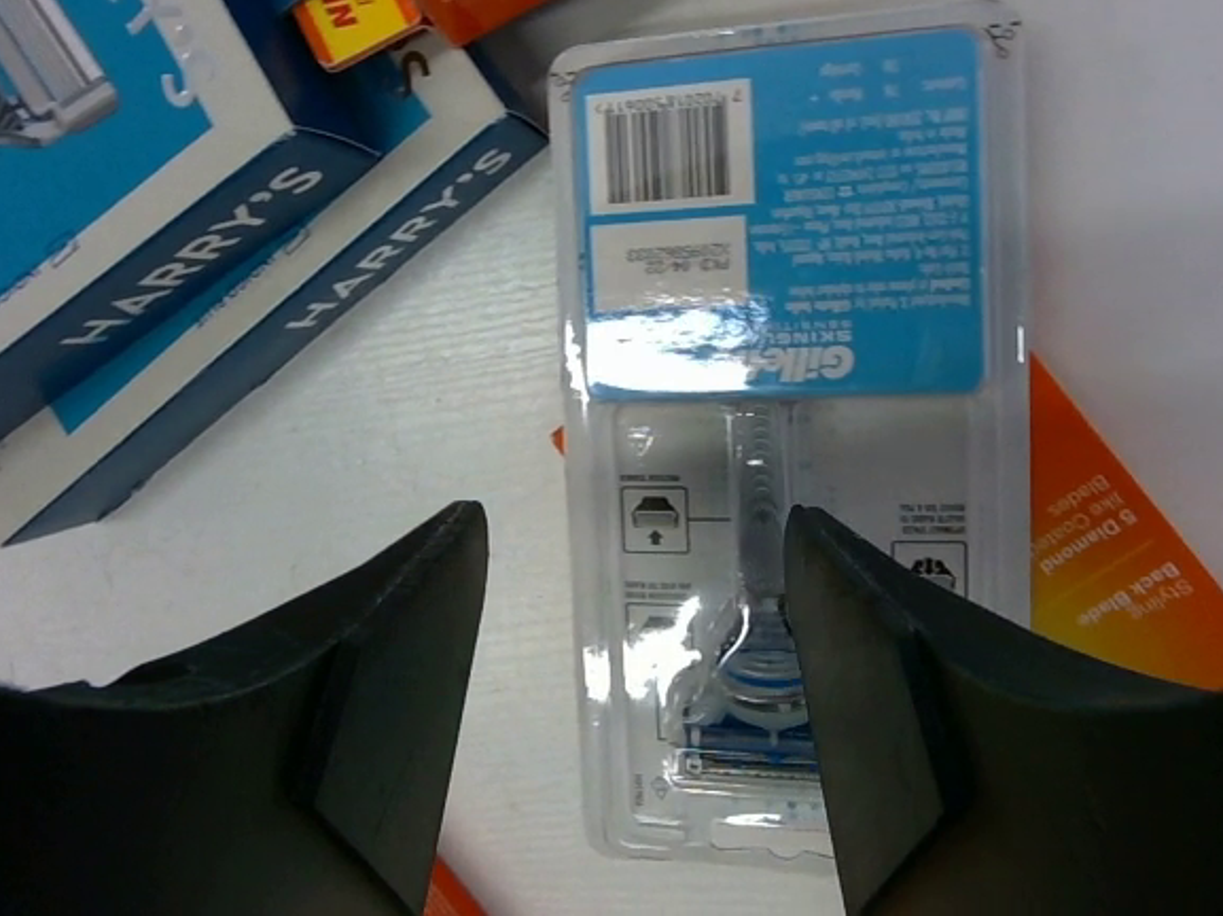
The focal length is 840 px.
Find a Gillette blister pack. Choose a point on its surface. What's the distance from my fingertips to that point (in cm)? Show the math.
Where the fingertips would meet: pixel (619, 509), depth: about 14.9 cm
Gillette blister pack: pixel (793, 236), depth: about 17.2 cm
Ahead = object depth - fingertip depth = 17.2 - 14.9 = 2.3 cm
Right of the fingertips: about 3.5 cm
Down from the fingertips: about -5.3 cm
Distance = sqrt(ahead^2 + right^2 + down^2) = sqrt(2.3^2 + 3.5^2 + (-5.3)^2) = 6.8 cm
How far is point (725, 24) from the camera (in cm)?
20.9
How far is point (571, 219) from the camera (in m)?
0.188
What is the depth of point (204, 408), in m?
0.237
